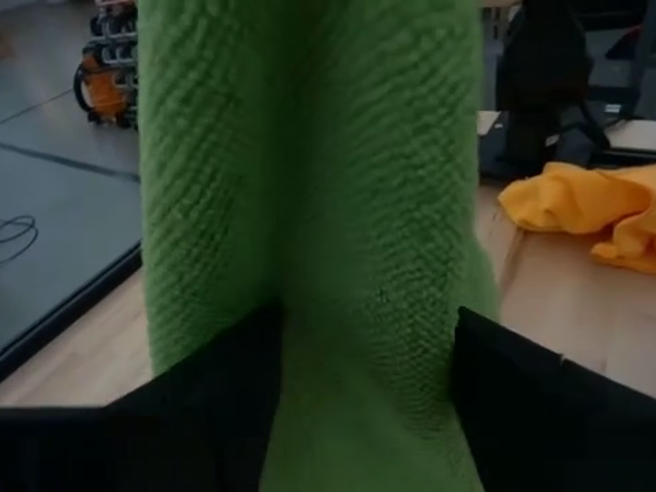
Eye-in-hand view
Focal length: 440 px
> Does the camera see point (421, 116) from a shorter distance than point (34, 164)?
Yes
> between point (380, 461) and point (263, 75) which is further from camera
Point (380, 461)
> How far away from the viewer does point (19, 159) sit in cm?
About 318.6 centimetres
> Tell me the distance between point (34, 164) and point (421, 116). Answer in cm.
About 364.9 centimetres
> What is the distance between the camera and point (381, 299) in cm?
About 9.0 centimetres
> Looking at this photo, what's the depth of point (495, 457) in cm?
About 7.9 centimetres
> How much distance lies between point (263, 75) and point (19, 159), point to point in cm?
About 386.9 centimetres
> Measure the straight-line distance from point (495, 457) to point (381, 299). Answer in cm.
About 3.5 centimetres
